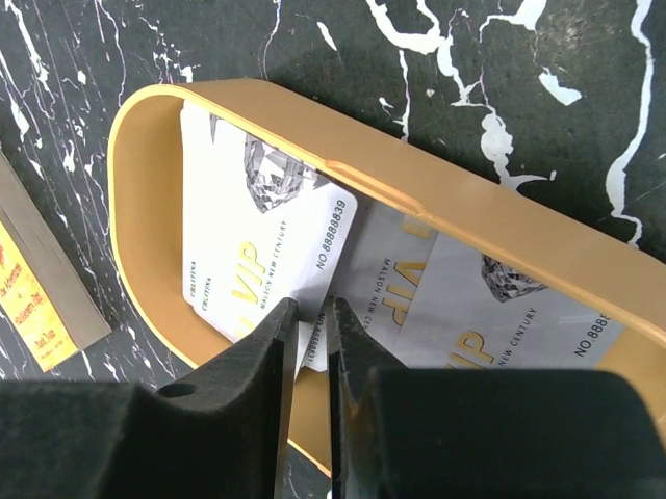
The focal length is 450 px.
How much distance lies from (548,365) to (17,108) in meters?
0.303

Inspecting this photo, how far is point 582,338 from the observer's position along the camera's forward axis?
0.119m

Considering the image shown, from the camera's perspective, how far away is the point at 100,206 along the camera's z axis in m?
0.251

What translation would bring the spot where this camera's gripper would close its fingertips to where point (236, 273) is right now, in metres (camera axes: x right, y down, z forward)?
(-0.026, -0.010, 0.011)

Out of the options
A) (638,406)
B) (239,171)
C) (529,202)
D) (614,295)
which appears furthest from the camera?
(239,171)

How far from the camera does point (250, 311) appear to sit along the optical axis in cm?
16.4

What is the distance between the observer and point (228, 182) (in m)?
0.145

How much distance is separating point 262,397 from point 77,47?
20.9 cm

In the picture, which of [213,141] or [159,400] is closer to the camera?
[159,400]

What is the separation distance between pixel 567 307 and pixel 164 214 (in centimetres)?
14.0

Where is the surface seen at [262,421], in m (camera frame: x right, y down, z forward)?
(-0.012, 0.029, 0.075)

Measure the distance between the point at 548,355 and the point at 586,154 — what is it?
55mm

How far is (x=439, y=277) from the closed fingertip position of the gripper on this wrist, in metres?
0.044

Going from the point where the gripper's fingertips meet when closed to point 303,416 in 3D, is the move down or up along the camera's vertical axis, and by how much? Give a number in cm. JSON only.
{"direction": "down", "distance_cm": 4.1}

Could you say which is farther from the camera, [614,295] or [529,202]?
[529,202]

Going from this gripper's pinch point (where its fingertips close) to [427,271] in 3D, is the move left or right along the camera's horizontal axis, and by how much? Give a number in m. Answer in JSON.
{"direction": "right", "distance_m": 0.036}

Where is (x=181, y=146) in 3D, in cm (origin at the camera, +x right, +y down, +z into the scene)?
(-5.3, -3.6, 15.7)

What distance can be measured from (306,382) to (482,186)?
9.8cm

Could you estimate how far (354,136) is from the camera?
125 mm

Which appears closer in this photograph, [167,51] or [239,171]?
[239,171]

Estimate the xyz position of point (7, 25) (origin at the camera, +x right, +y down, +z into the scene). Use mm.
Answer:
(-170, -117, 235)

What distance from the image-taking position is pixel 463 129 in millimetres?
127

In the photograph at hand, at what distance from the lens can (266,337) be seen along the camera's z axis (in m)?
0.104

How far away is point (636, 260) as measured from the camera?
0.345 ft

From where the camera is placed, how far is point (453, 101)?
12.6 centimetres

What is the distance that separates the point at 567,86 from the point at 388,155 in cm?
4.6

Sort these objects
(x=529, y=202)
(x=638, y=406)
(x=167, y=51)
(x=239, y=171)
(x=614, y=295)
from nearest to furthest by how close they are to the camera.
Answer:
1. (x=638, y=406)
2. (x=614, y=295)
3. (x=529, y=202)
4. (x=239, y=171)
5. (x=167, y=51)
